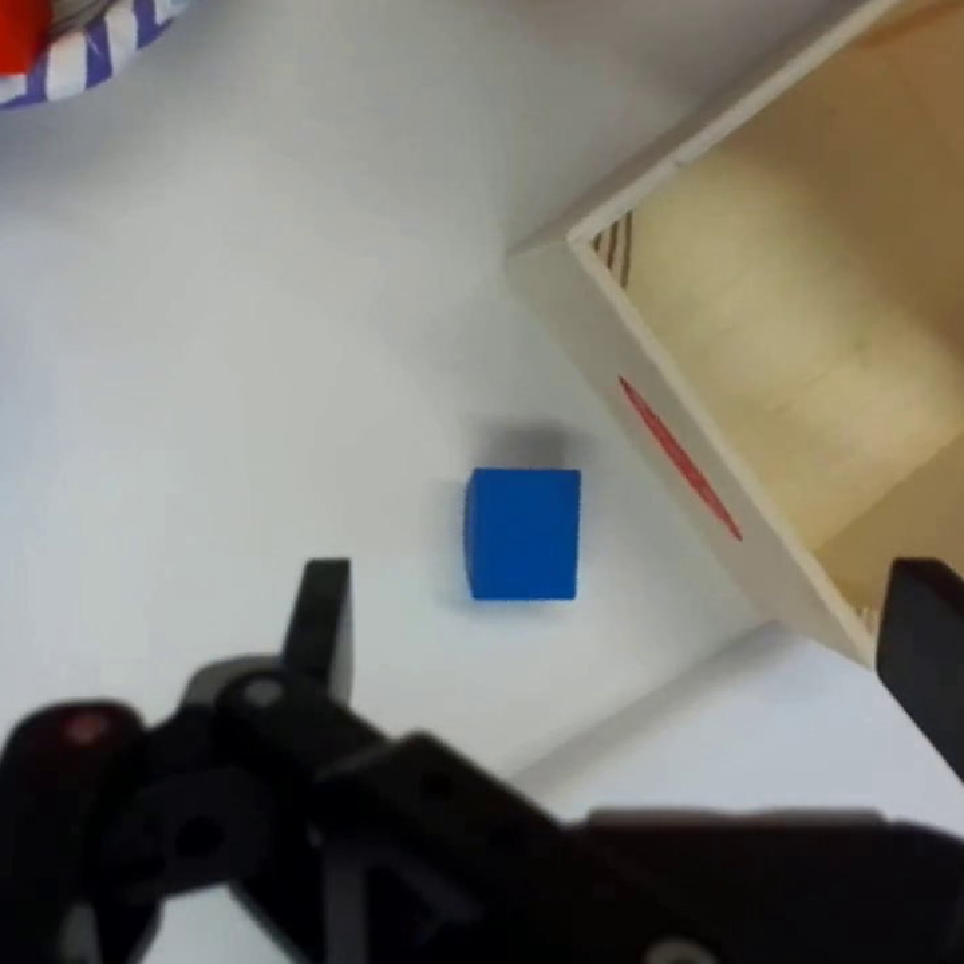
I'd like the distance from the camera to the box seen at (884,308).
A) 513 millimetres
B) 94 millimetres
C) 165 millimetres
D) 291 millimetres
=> D) 291 millimetres
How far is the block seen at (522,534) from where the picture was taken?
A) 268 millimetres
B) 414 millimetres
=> A) 268 millimetres
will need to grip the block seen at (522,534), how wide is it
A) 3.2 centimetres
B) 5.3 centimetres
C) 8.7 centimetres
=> A) 3.2 centimetres
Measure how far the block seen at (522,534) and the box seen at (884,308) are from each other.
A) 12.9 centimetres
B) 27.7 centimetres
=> A) 12.9 centimetres
